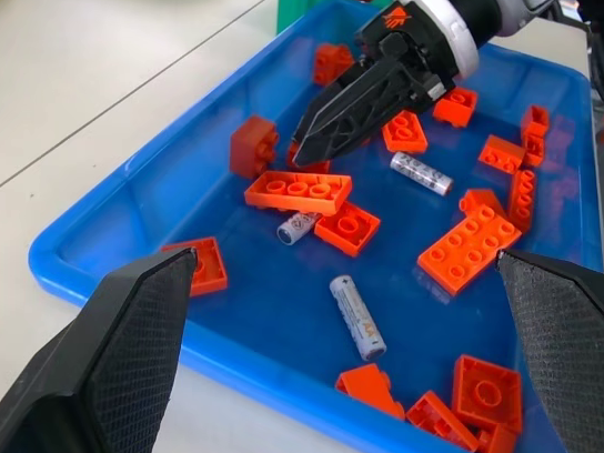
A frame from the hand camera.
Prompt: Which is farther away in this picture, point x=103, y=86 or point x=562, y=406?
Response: That would be point x=103, y=86.

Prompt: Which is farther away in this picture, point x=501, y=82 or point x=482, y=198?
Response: That would be point x=501, y=82.

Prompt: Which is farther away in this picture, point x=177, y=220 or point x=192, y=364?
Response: That would be point x=177, y=220.

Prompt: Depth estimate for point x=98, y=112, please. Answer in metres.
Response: About 0.324 meters.

